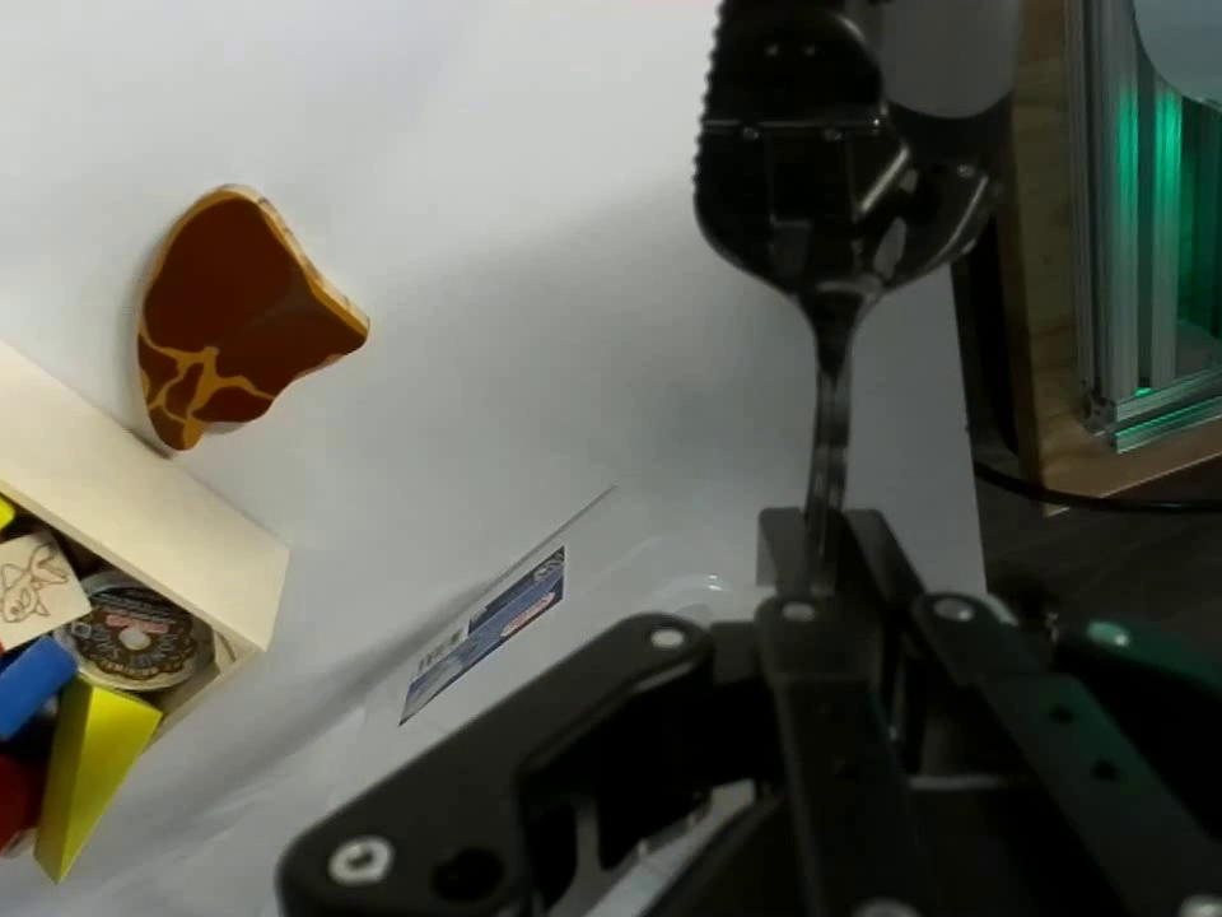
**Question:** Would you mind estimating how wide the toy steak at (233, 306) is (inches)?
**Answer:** 2.7 inches.

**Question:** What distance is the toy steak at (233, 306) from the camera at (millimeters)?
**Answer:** 305 millimeters.

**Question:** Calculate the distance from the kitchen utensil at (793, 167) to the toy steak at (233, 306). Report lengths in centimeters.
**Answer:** 22.4 centimeters.

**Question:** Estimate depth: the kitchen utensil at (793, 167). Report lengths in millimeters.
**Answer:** 149 millimeters.

